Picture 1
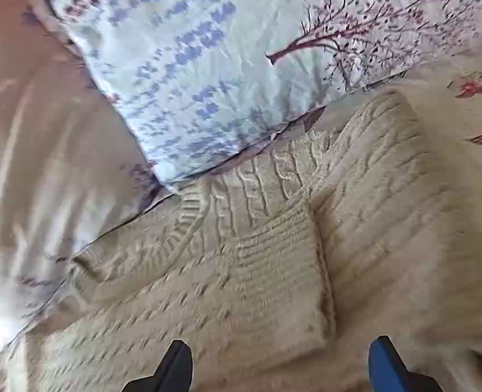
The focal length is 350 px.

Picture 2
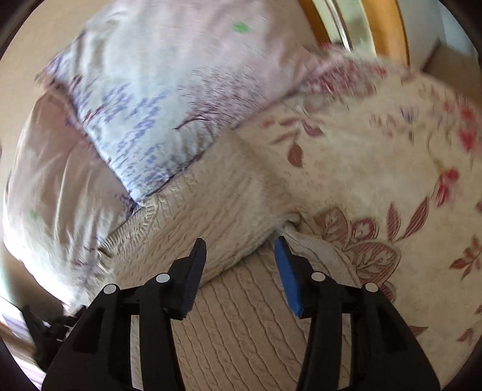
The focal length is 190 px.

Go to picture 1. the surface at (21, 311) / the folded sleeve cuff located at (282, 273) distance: 40.9 cm.
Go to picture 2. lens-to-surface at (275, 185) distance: 15.7 cm.
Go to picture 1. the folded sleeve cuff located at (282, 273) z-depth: 18.1 cm.
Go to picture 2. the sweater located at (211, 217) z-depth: 18.5 cm.
